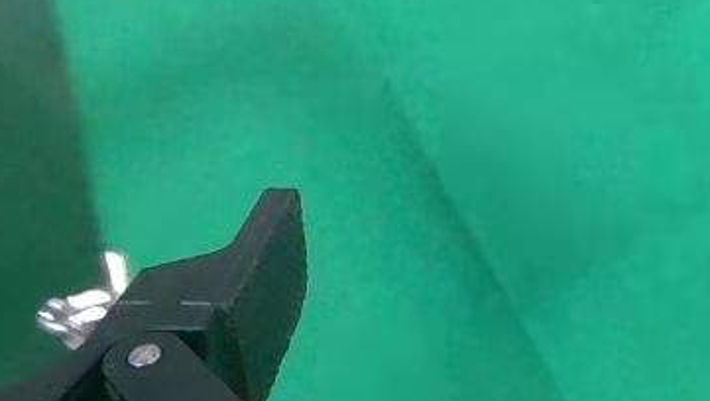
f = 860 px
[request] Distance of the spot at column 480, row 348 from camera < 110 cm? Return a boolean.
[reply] true
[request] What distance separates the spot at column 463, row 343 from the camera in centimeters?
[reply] approximately 60.0 cm
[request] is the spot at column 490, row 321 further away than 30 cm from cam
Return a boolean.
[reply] true
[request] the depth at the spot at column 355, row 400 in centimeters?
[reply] approximately 60.7 cm
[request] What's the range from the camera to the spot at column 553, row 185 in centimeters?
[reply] approximately 64.6 cm
